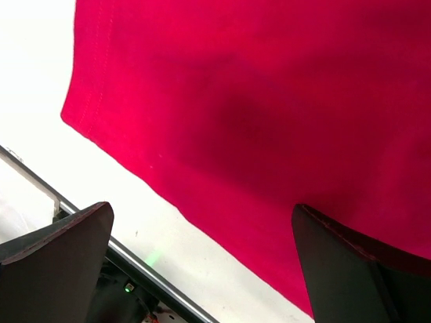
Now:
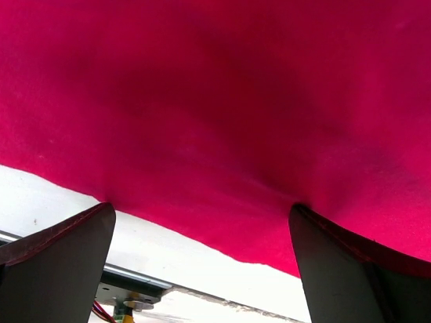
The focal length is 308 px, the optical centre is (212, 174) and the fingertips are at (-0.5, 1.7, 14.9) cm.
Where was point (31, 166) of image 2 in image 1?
[144, 174]
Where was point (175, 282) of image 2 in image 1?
out of view
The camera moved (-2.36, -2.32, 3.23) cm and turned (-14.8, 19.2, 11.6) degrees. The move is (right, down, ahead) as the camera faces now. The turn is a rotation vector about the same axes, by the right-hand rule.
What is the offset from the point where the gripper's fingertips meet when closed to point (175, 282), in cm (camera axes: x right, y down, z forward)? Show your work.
Same point in image 1: out of view, so can't triangulate
Estimated depth ≈ 25.7 cm
Right of the camera = (x - centre x) × depth / focal length = (175 - 212) × 25.7 / 308 = -3.1 cm
Down from the camera = (y - centre y) × depth / focal length = (282 - 174) × 25.7 / 308 = 9.0 cm
Offset = (right, down, depth) - fingertips = (-3.1, 9.0, 25.7) - (-0.5, 1.7, 14.9) = (-2.6, 7.3, 10.8) cm
Between the fingers? no
